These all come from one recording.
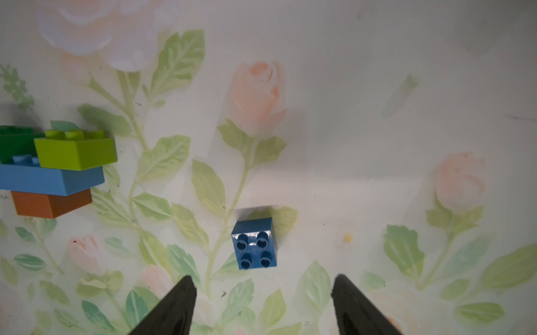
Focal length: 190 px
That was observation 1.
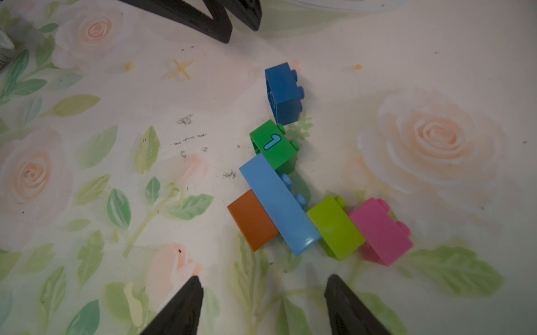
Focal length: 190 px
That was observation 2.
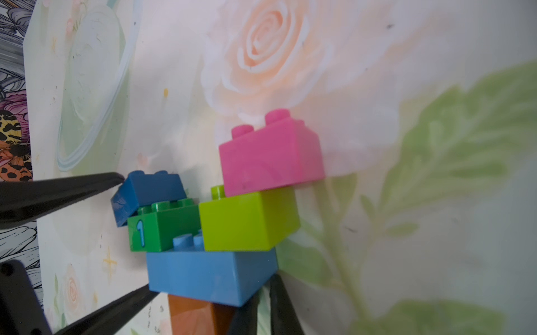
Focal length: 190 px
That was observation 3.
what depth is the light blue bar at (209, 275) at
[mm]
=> 78 mm
